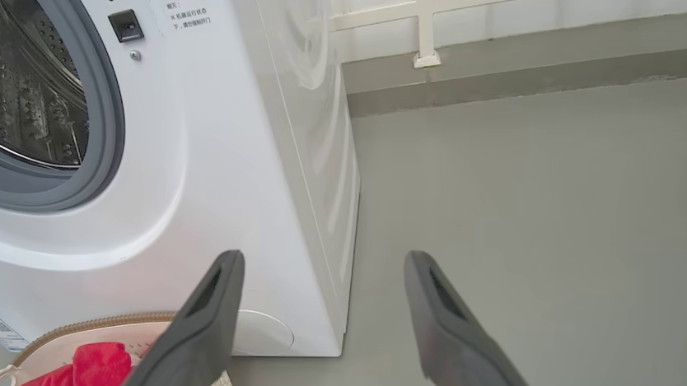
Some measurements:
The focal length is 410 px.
Question: How far back from the lens is the point at (450, 251)? Reply in plain English.
Answer: 70.1cm from the camera.

Question: How far off is the point at (291, 262) from the low grey kerb at (567, 67)? Reply in plain English.
Answer: approx 97.0cm

Question: Please report the distance between the lens and the low grey kerb at (567, 67). Reply in plain English.
Answer: The low grey kerb at (567, 67) sits about 107.6cm away.

Question: which one closer to camera, the point at (291, 262) or the point at (446, 142)? Reply in plain English.
Answer: That would be the point at (291, 262).

Question: For this image, determine the depth of the point at (329, 377). Reply in plain English.
Answer: Approximately 54.2cm.

Question: Checking: how far is the point at (52, 143) from my camera right now? Reply in plain English.
Answer: The depth is 66.3cm.

